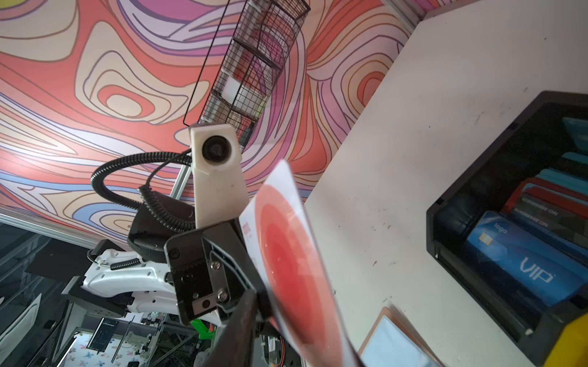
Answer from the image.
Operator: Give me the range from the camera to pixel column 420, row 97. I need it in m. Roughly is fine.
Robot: 0.42 metres, roughly.
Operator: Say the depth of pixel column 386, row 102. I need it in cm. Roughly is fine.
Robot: I'd say 51 centimetres.
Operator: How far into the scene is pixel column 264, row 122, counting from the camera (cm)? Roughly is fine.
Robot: 63 centimetres from the camera.
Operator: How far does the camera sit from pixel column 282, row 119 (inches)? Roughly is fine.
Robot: 25 inches from the camera.
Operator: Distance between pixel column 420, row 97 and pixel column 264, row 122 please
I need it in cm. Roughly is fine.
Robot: The distance is about 40 centimetres.
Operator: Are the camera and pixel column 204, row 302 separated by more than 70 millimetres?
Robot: Yes.
